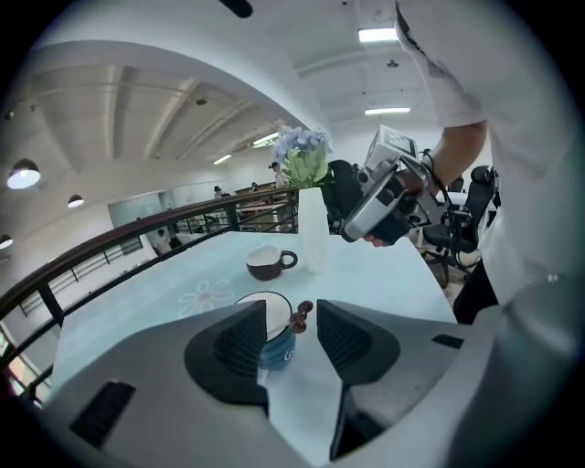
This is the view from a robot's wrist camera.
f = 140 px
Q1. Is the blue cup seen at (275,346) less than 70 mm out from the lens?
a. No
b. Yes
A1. a.

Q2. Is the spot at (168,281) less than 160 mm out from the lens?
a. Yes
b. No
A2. b.

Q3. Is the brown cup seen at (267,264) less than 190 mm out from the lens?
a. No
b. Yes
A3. a.

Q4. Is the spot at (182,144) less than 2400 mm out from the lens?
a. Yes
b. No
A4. b.

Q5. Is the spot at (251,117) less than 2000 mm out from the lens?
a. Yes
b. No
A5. b.

